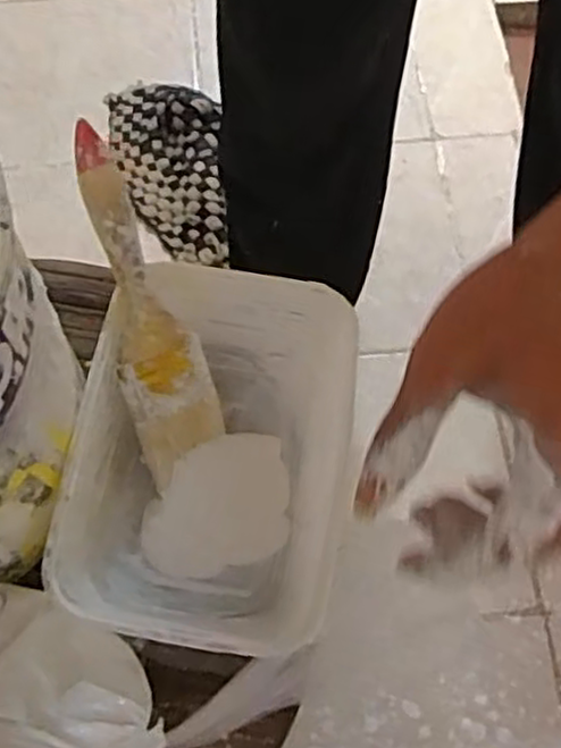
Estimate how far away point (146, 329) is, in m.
0.379
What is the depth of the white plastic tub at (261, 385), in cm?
38.9
